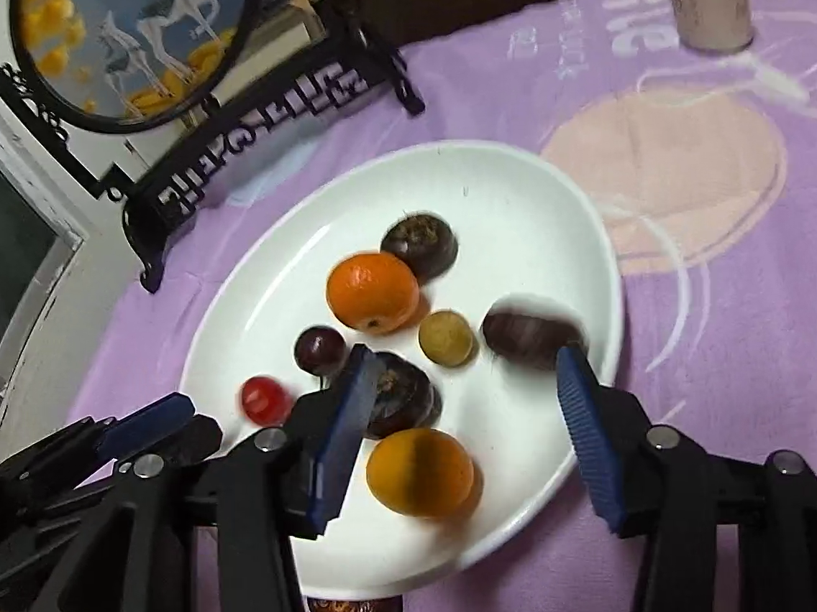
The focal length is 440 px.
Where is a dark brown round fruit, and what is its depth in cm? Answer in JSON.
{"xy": [421, 241], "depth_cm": 23.0}
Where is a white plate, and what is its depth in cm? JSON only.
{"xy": [529, 235], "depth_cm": 22.4}
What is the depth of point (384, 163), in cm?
28.6
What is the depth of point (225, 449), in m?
0.204
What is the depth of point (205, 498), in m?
0.061
